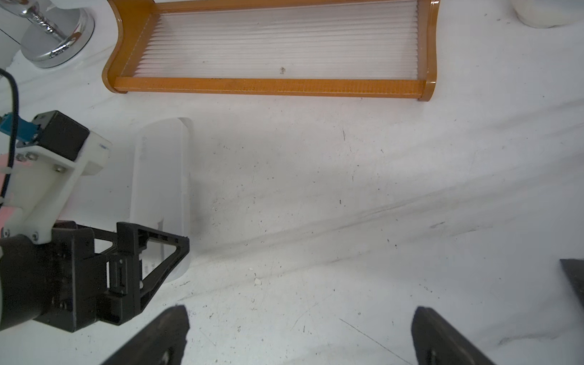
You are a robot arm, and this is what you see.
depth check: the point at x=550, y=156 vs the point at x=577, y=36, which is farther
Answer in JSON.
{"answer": "point at x=577, y=36"}
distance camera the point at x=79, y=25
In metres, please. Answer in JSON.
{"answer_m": 0.502}
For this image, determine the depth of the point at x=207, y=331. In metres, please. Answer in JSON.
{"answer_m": 0.267}
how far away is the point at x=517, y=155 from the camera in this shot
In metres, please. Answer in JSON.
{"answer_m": 0.264}
